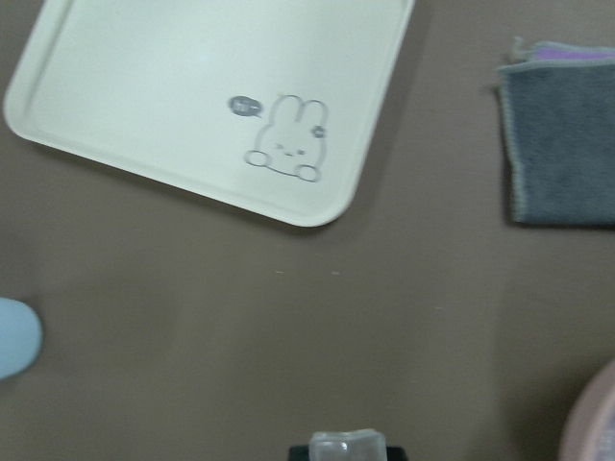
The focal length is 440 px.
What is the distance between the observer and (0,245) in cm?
36.7

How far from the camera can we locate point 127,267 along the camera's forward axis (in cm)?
34.7

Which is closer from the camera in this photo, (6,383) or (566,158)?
(566,158)

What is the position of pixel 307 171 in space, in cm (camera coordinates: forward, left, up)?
(33.5, 0.1, 4.4)

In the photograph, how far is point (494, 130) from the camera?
0.32m

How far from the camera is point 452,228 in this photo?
31.4cm

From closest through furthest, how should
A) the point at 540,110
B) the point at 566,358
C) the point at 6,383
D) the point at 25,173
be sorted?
the point at 566,358 → the point at 540,110 → the point at 6,383 → the point at 25,173

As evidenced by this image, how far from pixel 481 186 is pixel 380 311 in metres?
0.11

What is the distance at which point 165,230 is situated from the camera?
0.35 meters

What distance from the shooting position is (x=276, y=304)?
0.32 m

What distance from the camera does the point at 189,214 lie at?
346 mm

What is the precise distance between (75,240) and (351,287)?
0.22 m

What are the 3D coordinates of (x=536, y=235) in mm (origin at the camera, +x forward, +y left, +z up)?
(304, -156, -5)

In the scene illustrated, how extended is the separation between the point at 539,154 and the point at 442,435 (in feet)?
0.66

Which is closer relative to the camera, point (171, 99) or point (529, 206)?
point (529, 206)

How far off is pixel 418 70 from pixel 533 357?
0.720ft

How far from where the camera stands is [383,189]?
0.33 m

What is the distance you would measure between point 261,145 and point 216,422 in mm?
206

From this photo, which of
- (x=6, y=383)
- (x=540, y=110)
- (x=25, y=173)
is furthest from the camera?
(x=25, y=173)

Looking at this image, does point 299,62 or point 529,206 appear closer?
point 529,206

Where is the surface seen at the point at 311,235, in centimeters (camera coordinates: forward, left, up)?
(32.8, -0.2, -0.5)

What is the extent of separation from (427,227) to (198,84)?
0.21m

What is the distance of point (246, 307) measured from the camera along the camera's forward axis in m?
0.33
